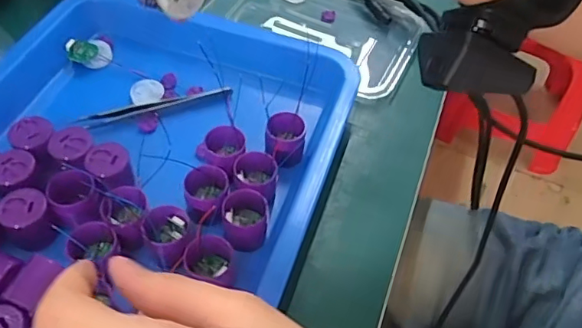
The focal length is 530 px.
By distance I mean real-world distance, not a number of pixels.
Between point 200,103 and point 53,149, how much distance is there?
115 mm

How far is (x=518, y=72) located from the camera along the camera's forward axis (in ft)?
0.95

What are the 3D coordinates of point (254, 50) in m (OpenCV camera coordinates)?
(-0.030, -0.095, 0.447)

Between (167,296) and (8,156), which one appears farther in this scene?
(8,156)

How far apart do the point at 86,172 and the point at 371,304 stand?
211 mm

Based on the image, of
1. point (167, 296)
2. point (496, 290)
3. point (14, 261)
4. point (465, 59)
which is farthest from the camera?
point (496, 290)

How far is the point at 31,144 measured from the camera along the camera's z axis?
361mm

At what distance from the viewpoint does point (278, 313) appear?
18.0 centimetres

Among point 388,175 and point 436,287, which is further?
point 436,287

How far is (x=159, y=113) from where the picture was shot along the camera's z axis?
0.41 meters

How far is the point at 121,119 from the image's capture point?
409 mm

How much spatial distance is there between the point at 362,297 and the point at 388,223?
5.7cm

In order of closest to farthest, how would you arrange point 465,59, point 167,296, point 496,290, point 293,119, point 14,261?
point 167,296 → point 465,59 → point 14,261 → point 293,119 → point 496,290

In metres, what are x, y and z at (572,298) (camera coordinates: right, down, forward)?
(0.232, 0.111, 0.441)

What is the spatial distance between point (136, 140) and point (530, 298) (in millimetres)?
348

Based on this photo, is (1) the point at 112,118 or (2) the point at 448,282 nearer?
(1) the point at 112,118

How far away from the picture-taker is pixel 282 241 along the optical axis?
353 mm

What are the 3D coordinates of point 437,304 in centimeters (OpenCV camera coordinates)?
(13.1, 12.6, 47.8)

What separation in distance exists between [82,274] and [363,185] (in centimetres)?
24.0

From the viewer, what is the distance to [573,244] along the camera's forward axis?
0.49 metres

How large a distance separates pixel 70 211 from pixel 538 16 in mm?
294

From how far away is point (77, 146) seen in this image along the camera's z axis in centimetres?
36.3

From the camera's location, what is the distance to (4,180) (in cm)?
34.1
